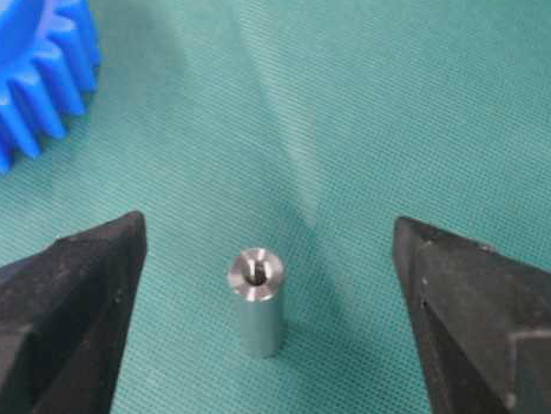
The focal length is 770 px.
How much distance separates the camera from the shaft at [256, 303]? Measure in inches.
About 6.4 in
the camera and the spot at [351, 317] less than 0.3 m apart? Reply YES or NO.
YES
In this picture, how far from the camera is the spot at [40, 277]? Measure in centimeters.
About 11.5 cm
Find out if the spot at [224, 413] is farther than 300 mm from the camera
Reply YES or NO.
NO
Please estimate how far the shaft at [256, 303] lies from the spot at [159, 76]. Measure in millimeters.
About 103 mm
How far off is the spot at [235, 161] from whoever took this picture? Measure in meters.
About 0.226 m
